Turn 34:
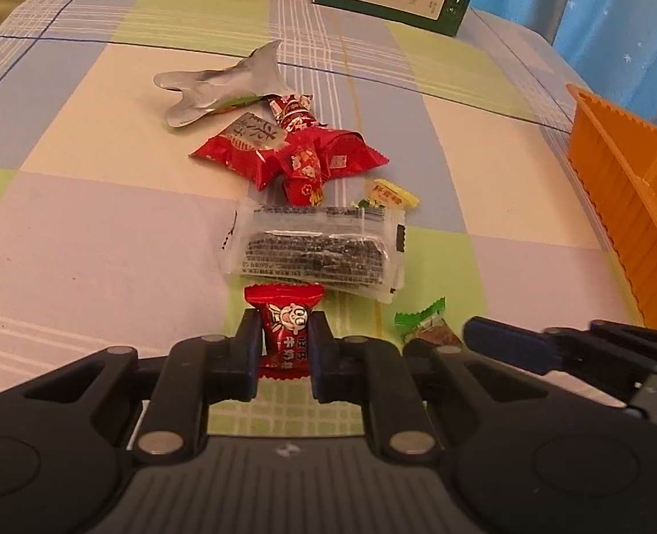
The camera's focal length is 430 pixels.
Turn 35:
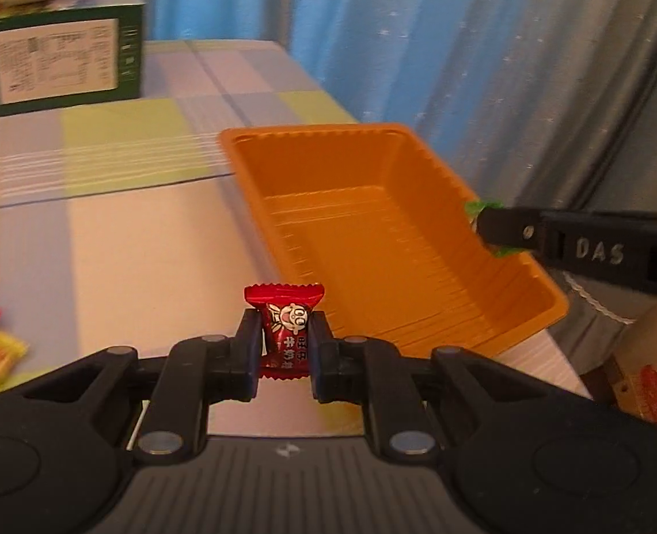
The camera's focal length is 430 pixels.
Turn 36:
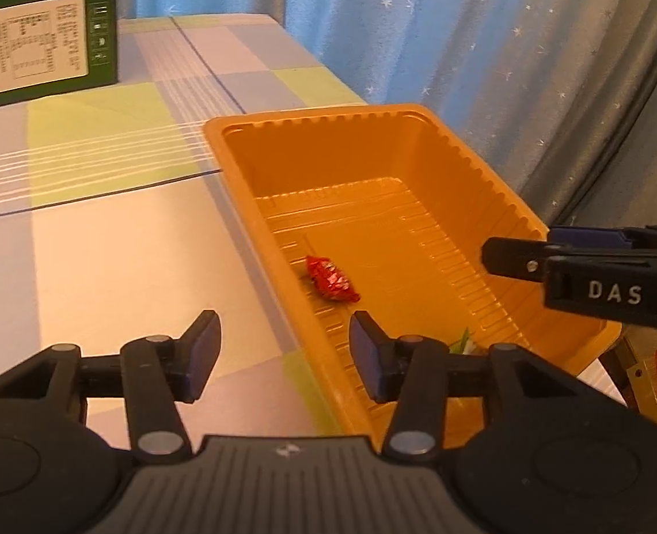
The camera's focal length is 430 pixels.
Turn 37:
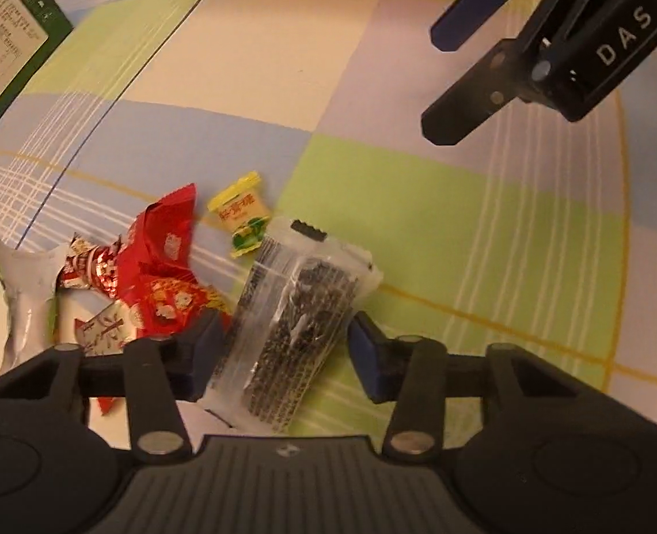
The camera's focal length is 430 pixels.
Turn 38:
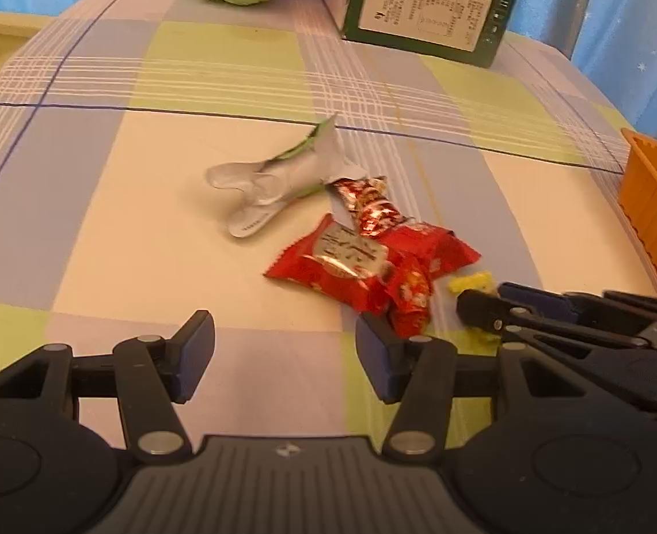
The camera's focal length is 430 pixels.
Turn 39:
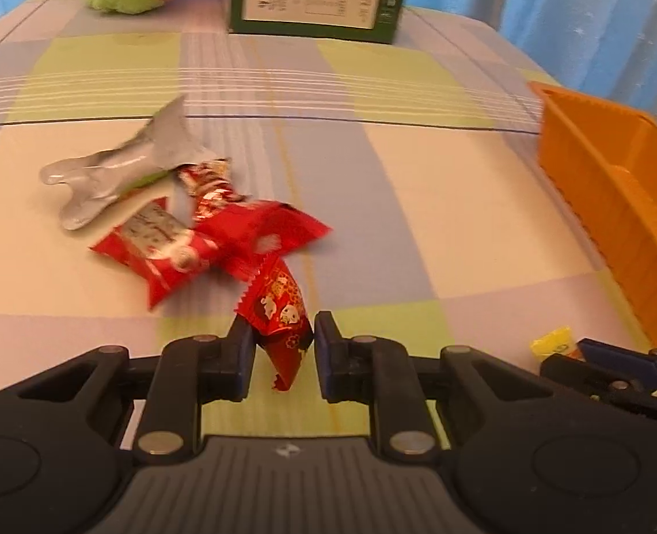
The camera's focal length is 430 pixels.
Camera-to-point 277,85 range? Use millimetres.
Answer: about 351 mm
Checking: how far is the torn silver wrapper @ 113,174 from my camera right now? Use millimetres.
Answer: about 224 mm
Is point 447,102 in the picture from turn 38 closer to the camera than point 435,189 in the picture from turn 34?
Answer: no
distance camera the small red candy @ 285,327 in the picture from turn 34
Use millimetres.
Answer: about 147 mm
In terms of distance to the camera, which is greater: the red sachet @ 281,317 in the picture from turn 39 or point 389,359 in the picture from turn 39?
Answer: the red sachet @ 281,317 in the picture from turn 39
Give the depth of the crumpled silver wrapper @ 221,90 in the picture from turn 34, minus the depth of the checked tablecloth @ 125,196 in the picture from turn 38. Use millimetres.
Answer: 41 mm
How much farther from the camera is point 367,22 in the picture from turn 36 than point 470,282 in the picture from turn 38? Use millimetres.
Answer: 485 mm
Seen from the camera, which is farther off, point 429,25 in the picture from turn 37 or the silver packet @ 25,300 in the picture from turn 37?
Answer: point 429,25 in the picture from turn 37
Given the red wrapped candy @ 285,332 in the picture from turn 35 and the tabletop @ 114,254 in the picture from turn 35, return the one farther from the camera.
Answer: the tabletop
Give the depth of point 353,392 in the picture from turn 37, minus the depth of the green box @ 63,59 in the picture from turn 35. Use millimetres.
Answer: -216 mm
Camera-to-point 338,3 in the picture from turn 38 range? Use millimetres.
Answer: about 432 mm
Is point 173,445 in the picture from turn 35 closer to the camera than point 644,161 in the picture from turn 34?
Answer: yes
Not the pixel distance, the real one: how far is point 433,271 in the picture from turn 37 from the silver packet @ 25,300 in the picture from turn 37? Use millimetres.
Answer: about 217 mm
